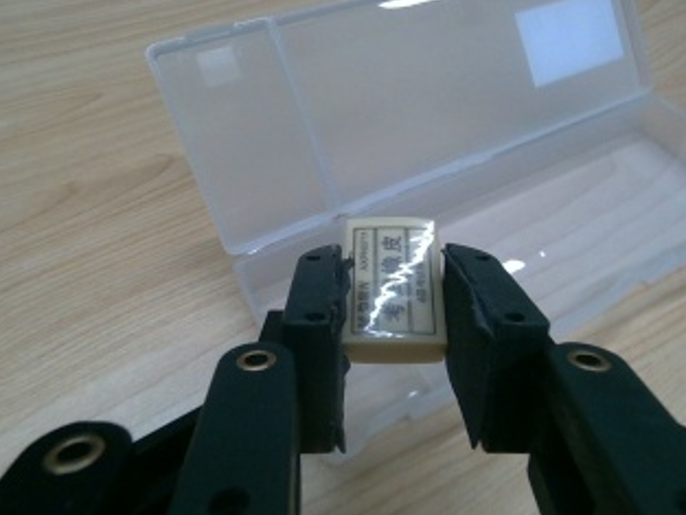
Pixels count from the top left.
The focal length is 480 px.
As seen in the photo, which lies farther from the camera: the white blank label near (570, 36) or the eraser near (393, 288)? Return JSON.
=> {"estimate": "white blank label"}
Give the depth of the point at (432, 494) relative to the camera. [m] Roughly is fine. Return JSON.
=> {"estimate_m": 0.14}
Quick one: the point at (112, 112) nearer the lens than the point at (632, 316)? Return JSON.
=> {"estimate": false}
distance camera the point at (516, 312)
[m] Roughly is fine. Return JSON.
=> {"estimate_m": 0.08}
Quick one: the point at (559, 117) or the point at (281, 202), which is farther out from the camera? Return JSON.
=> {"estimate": "point at (559, 117)"}
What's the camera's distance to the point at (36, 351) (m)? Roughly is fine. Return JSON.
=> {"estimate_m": 0.16}
